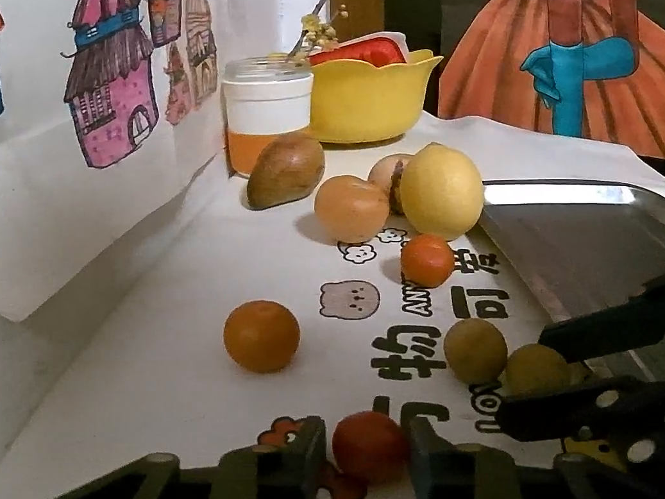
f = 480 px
In a depth map coloured red for near and blue for far, would the small red fruit near 369,445 be bluer than the jar?

no

Suppose the picture is reflected across a vertical line. Would the small orange fruit near 426,260 then sit to the left or right of the jar?

left

If a robot asked for the rightmost of the yellow lemon and the jar picked the yellow lemon, did it make a mistake?

no

If a radar at the camera scanned the scene, which of the small red fruit near 369,445 or the yellow lemon would give the shorter echo delay?

the small red fruit

If something struck the yellow lemon on its left as seen in the photo, would the yellow lemon move toward the edge or the middle of the frame?

the edge

